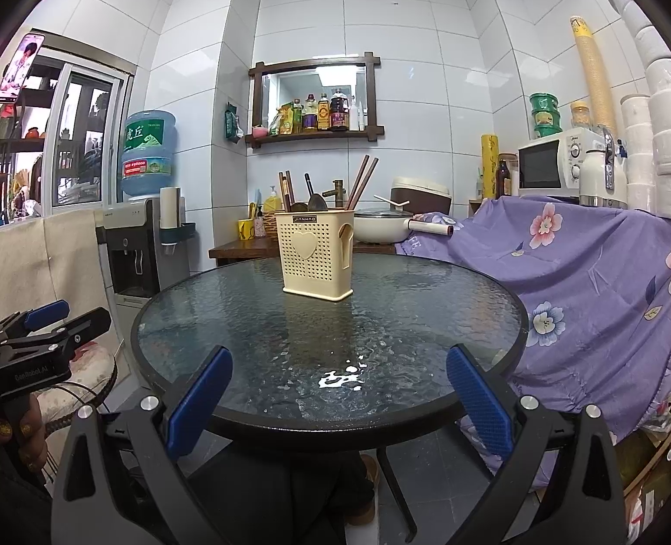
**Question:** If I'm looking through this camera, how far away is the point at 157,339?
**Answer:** About 32.4 centimetres.

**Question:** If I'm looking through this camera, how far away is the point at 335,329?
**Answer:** About 37.0 centimetres.

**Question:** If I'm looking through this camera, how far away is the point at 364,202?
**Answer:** About 143.5 centimetres.

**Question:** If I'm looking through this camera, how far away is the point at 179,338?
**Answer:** About 33.1 centimetres.

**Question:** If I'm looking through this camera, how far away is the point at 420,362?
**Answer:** About 28.1 centimetres.

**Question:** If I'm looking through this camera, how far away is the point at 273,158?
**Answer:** About 141.3 centimetres.

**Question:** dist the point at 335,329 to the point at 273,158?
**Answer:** About 132.7 centimetres.

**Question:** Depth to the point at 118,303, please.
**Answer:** About 95.6 centimetres.

